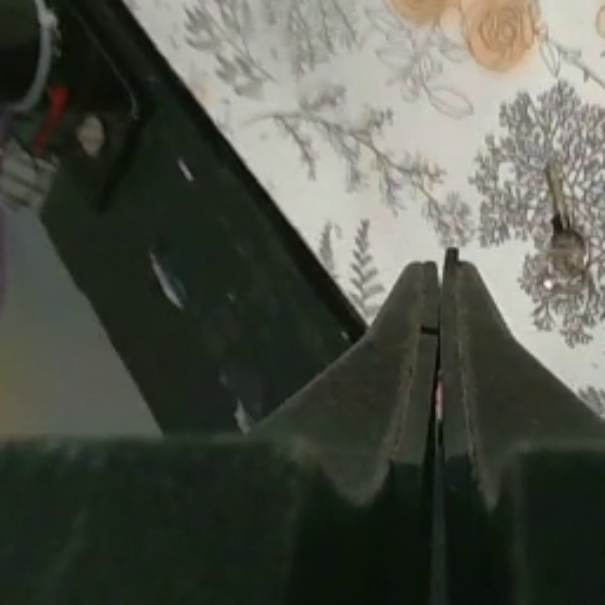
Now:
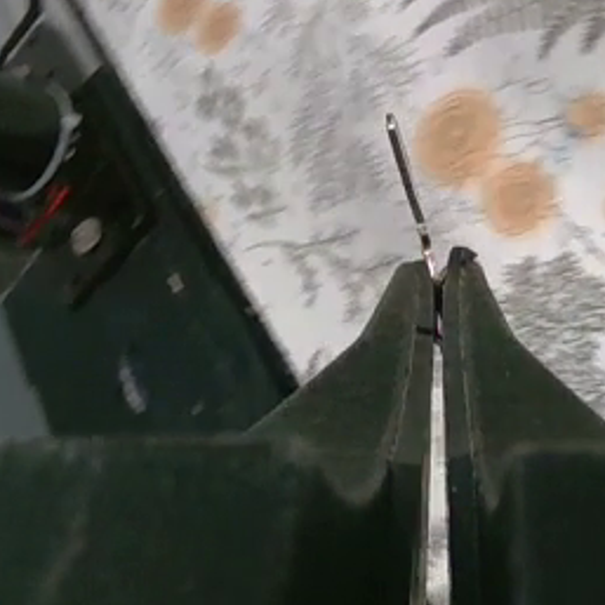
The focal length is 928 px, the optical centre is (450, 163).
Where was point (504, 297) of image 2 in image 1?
[503, 142]
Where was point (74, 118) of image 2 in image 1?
[50, 16]
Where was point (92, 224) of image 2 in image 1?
[94, 122]
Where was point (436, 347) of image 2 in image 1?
on the gripper
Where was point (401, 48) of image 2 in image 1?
out of view
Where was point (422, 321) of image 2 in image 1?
on the gripper
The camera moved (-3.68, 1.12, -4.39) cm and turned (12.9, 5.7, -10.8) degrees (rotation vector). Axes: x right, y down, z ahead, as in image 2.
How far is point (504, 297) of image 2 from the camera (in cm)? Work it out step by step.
Same point in image 1: (503, 142)
Lens distortion: small
With the camera's turn undone = (503, 142) rotated by (-12.9, -5.7, 10.8) degrees = (394, 354)
Shift in x = 394 - 504 = -110 px
Pixels from centre = 394 - 450 = -56 px
Depth = (focal length × move right - pixels from centre × move ahead) / shift = (928 × (-3.68) - (-56) × (-4.39)) / (-110) = (-3415.04 - 245.84) / (-110) = -3660.88 / (-110) = 33.3 cm
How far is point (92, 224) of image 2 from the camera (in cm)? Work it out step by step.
Same point in image 1: (94, 122)
Lens distortion: small
With the camera's turn undone = (94, 122) rotated by (-12.9, -5.7, 10.8) degrees = (-25, 255)
Shift in x = -25 - 92 = -117 px
Pixels from centre = -25 - 450 = -475 px
Depth = (focal length × move right - pixels from centre × move ahead) / shift = (928 × (-3.68) - (-475) × (-4.39)) / (-117) = (-3415.04 - 2085.25) / (-117) = -5500.29 / (-117) = 47.0 cm
